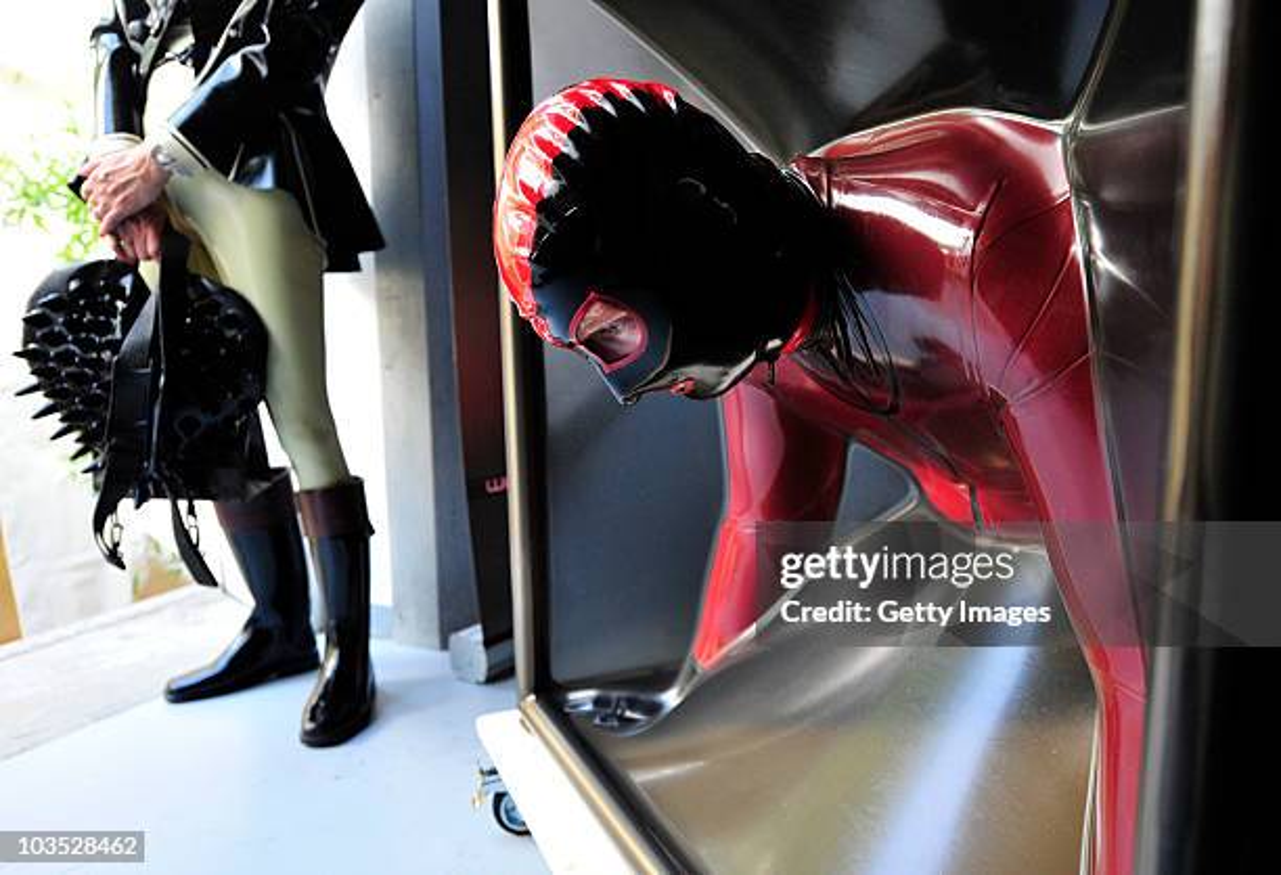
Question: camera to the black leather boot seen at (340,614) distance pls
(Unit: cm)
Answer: Roughly 136.2 cm from the viewpoint.

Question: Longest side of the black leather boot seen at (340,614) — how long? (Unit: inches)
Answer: Somewhere around 14.6 in.

